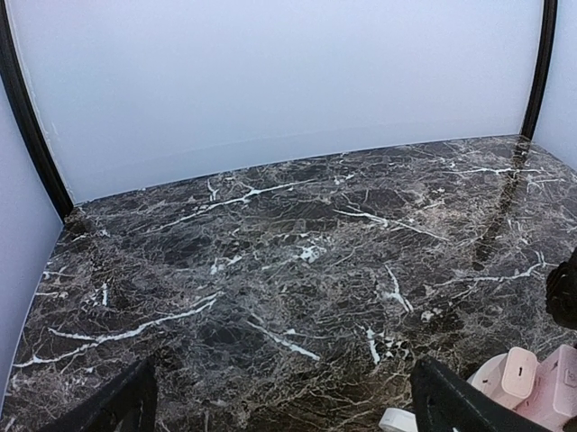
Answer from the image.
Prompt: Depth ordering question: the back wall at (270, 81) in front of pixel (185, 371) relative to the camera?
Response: No

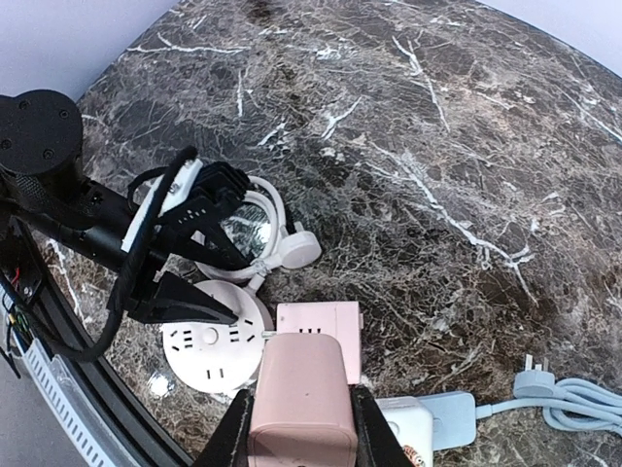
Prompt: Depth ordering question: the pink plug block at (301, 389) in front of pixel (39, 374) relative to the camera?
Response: Yes

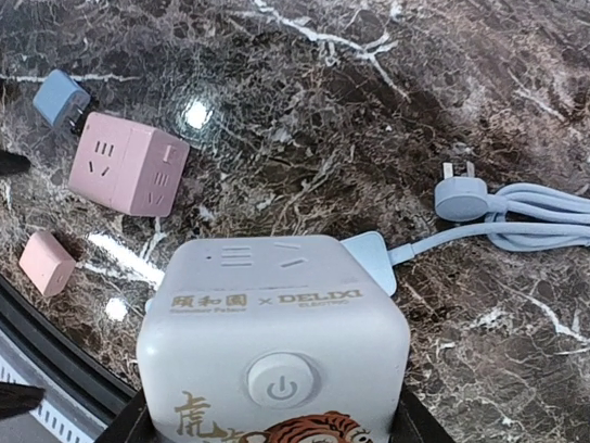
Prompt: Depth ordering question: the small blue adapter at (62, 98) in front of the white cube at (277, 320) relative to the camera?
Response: No

